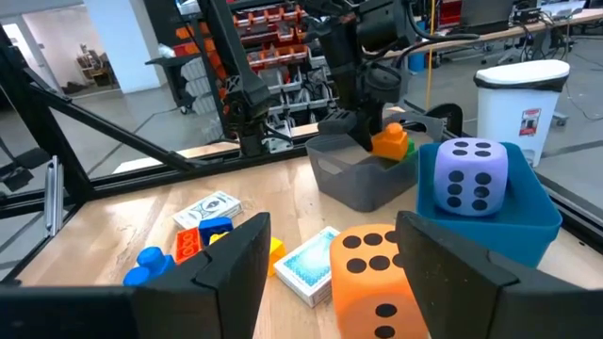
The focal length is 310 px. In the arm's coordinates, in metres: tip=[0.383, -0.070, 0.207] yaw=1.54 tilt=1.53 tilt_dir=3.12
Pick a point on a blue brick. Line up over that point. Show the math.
Blue brick: pixel (219, 225)
Where the gripper would land: below the picture
Offset right in the picture: about -0.154 m
Offset up in the picture: about 0.262 m
Picture right, in the arm's axes = (cos(yaw), sin(yaw)) = (cos(1.54), sin(1.54)) = (0.031, 1.000)
Picture up, in the arm's axes = (-sin(yaw), cos(yaw)) = (-1.000, 0.031)
Move = offset right * picture right + offset up * picture up = -0.154 * (0.031, 1.000) + 0.262 * (-1.000, 0.031) = (-0.267, -0.146) m
New position = tip + move = (0.383, -0.070) + (-0.267, -0.146) = (0.116, -0.216) m
Length of the move = sqrt((-0.267)^2 + (-0.146)^2) = 0.304 m
Lined up before moving (within 0.02 m)? 0.304 >= 0.02, so no
